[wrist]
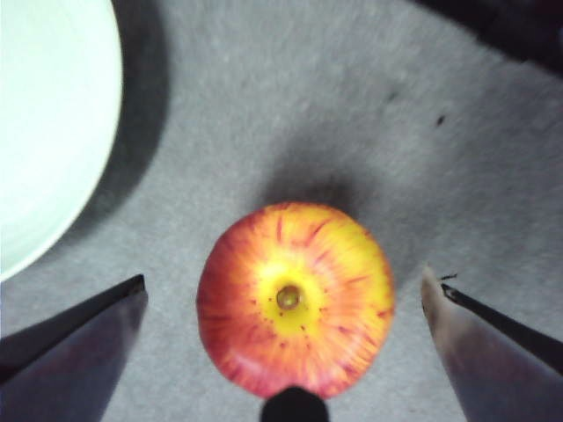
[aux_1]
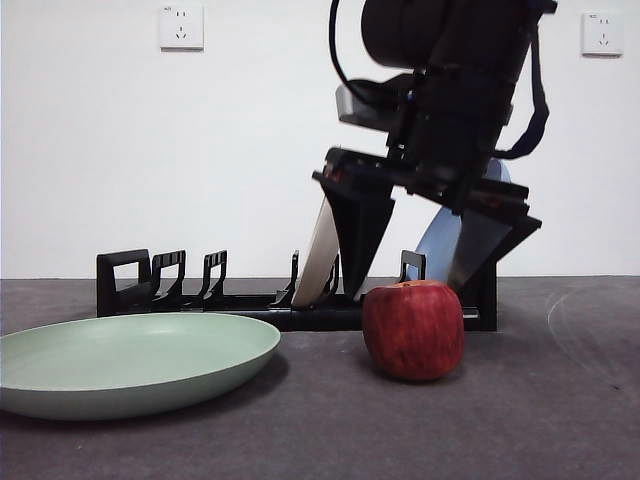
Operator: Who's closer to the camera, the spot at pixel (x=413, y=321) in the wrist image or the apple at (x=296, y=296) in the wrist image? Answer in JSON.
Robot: {"result": "apple at (x=296, y=296) in the wrist image"}
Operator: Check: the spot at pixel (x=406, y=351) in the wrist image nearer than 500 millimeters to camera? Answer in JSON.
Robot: {"result": true}
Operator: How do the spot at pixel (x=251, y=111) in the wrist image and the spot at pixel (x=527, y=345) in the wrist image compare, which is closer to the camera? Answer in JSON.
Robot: {"result": "spot at pixel (x=527, y=345) in the wrist image"}
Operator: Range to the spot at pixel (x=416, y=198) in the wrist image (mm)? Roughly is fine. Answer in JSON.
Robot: {"result_mm": 186}
